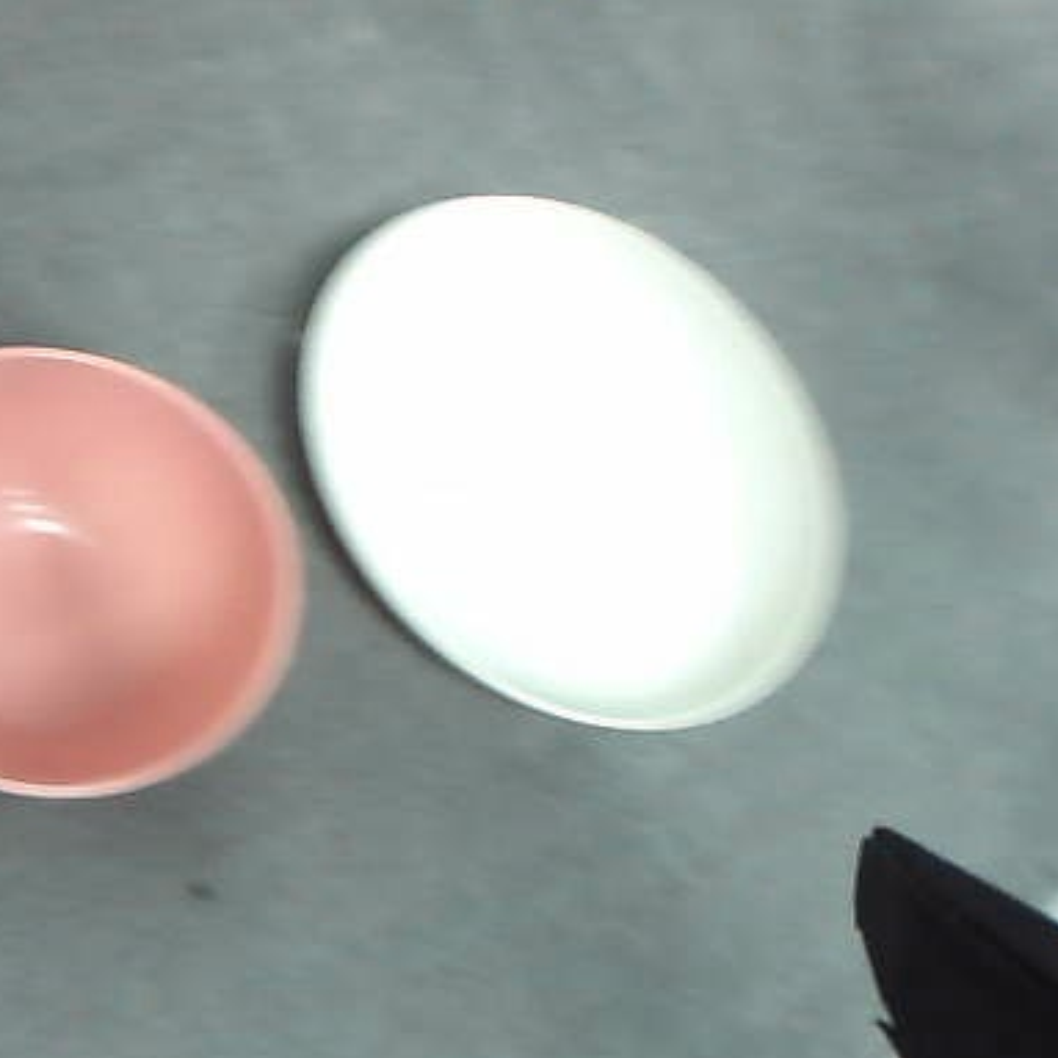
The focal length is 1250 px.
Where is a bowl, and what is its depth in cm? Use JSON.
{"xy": [51, 584], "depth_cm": 36.5}
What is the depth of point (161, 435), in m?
0.362
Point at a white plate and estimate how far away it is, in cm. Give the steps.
Pixel: (573, 459)
Edges: (355, 246), (785, 676)
Apparent span = √((785 - 355)² + (676 - 246)²) = 608 px
True span ≈ 20.9 cm
Depth = focal length · true span / apparent span = 1250 · 20.9 / 608 = 43.0 cm
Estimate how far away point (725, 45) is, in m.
0.585
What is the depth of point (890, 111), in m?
0.612
